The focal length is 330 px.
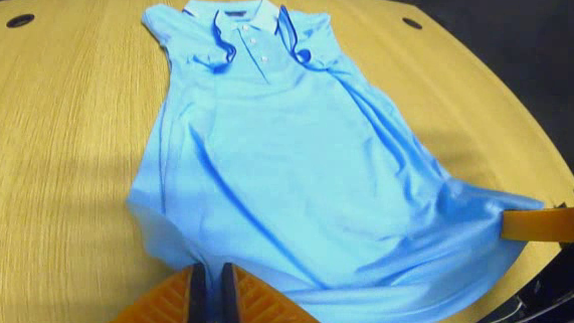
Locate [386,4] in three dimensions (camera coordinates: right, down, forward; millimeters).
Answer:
(289, -456, 737)

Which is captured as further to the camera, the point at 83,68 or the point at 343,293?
the point at 83,68

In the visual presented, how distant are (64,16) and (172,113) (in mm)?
377

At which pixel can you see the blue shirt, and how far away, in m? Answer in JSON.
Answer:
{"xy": [274, 167], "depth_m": 0.315}

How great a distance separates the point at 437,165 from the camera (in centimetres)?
36.6

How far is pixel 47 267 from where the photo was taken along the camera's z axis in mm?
197

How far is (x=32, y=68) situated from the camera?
1.071ft

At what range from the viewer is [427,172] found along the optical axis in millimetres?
351

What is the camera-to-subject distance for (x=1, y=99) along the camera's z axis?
11.03 inches

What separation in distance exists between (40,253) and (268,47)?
42.8 cm

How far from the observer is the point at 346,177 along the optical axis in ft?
1.073

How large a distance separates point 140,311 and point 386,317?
0.678 ft

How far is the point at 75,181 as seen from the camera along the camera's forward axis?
25.3cm

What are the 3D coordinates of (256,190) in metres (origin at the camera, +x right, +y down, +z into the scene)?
(-0.027, 0.030, 0.291)

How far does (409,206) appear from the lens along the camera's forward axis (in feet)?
1.048

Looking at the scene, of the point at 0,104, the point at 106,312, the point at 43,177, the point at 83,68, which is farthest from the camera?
the point at 83,68

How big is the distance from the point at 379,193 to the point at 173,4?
50.9 centimetres

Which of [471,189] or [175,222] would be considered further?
[471,189]
